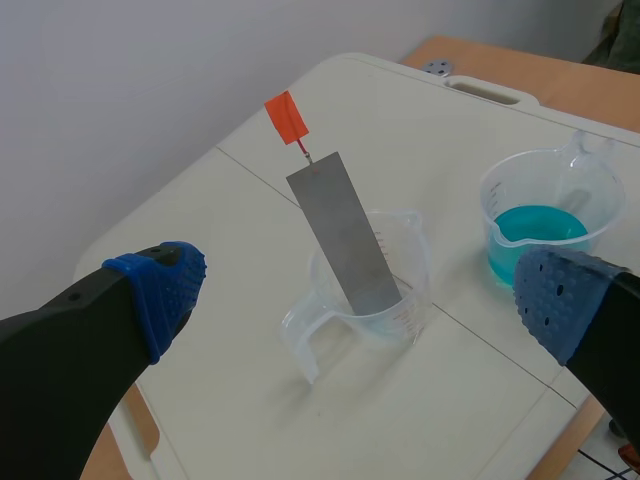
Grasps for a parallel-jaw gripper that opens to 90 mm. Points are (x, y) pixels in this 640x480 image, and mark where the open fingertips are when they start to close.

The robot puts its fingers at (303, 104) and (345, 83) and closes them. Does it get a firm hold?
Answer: No

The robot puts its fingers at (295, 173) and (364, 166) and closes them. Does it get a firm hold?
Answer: No

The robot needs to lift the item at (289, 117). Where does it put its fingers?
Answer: [[268, 150], [322, 124]]

